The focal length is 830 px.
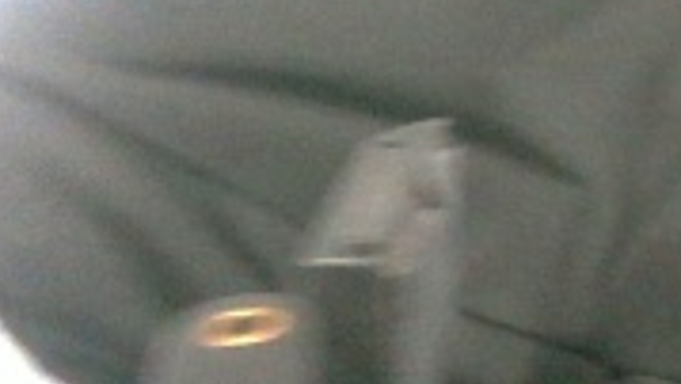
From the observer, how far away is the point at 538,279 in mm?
162

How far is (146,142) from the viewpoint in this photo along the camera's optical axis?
149mm

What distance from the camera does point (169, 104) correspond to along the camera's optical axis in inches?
6.38

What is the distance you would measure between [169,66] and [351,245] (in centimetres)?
10.5

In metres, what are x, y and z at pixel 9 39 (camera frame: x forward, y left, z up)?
(0.158, 0.056, 0.027)

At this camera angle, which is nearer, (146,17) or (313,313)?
(313,313)

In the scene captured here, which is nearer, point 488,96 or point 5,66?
point 5,66

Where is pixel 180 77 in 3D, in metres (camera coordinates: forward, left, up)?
(0.174, 0.030, 0.023)

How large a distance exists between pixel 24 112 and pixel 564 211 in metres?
0.10

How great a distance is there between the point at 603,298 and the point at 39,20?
119 millimetres

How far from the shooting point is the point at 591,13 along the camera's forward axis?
20.1 cm

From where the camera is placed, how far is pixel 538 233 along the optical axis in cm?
16.8

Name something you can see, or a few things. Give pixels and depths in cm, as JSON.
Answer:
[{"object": "dark cloth", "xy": [386, 28], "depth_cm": 19.3}]

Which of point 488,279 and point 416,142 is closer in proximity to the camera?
point 416,142

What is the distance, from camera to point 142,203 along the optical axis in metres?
0.14

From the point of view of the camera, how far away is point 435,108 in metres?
0.18

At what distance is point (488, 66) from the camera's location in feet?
0.62

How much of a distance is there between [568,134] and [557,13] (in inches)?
1.50
